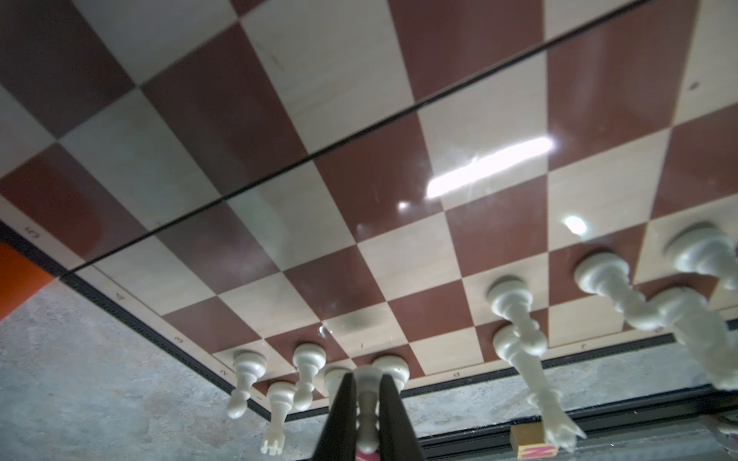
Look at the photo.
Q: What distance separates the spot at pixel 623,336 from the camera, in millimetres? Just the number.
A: 121
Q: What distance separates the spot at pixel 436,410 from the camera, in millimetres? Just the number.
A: 197
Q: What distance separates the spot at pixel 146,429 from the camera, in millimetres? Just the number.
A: 214
